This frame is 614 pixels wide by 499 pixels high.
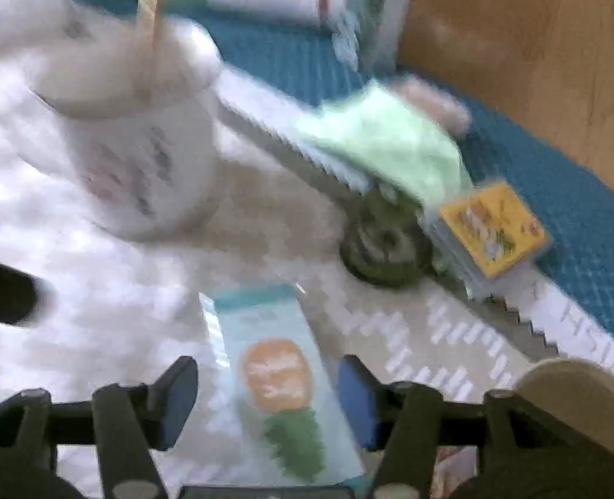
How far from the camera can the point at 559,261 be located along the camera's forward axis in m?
0.25

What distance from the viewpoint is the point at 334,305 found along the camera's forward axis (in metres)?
0.21

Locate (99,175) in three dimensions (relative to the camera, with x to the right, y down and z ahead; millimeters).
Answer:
(-92, -34, 180)

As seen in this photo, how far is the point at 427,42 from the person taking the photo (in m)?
0.40

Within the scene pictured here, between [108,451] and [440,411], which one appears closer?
[108,451]

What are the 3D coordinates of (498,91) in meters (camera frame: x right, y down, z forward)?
(0.187, -0.153, 0.380)

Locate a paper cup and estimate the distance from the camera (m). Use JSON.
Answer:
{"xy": [585, 413], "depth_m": 0.128}

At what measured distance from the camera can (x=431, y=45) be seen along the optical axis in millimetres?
399

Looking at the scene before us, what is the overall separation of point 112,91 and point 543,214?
0.919 ft

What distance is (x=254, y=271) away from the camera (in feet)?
0.69

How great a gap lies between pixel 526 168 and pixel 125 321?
0.30 meters

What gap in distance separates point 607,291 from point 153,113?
0.910ft

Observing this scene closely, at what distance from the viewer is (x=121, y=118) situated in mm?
158

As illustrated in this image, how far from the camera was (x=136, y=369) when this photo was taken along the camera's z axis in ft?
0.57

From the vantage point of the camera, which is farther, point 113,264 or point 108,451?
point 113,264

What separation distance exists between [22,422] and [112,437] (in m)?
0.02

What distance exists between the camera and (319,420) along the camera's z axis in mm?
160

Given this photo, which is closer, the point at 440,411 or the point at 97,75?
the point at 440,411
